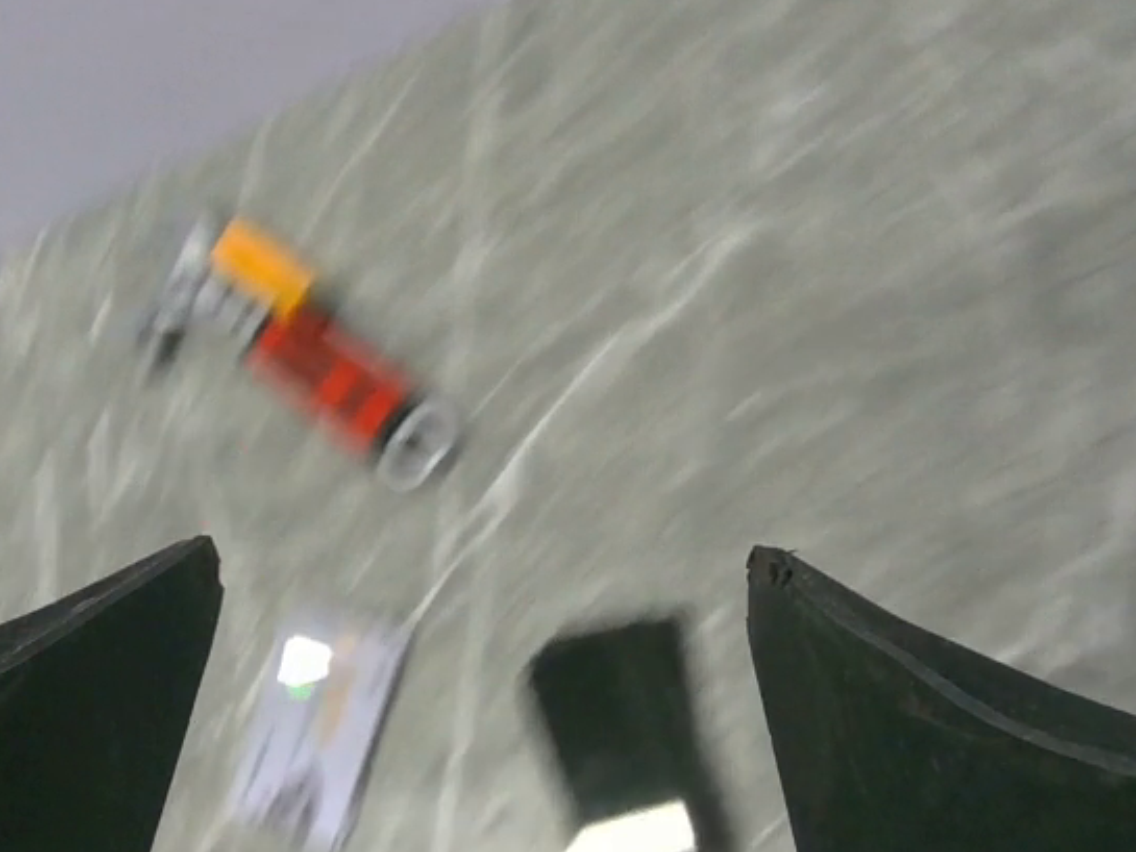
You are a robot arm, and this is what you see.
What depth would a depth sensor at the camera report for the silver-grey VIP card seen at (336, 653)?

15.3in.

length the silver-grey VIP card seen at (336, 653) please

3.6in.

